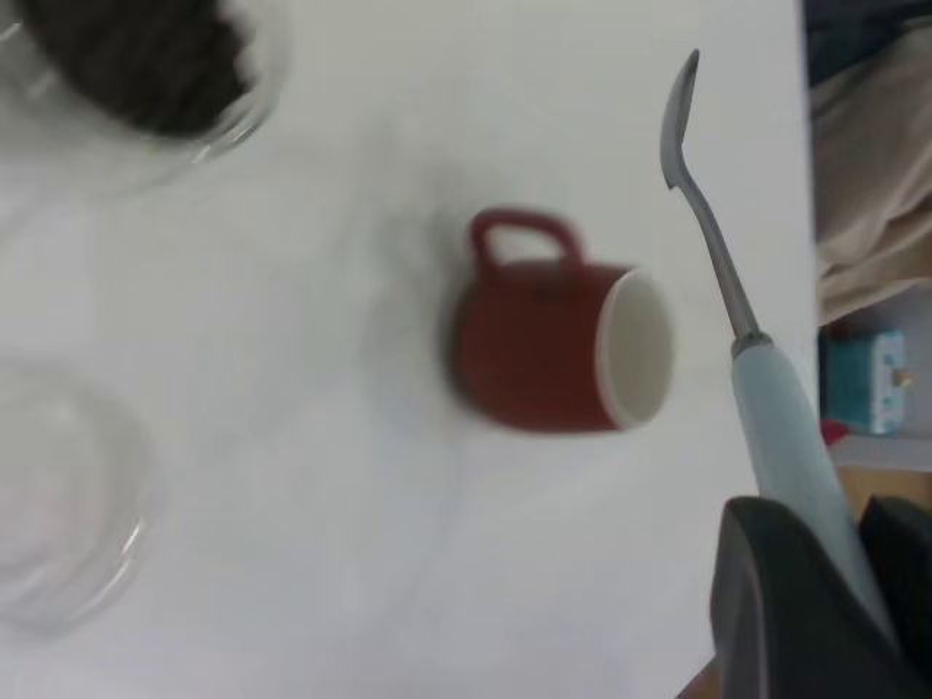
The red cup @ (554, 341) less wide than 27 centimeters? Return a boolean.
true

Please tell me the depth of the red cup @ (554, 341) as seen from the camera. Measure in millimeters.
approx. 410 millimeters

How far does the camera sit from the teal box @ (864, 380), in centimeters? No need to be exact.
approx. 164 centimeters

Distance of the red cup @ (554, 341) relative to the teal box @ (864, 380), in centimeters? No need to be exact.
approx. 140 centimeters

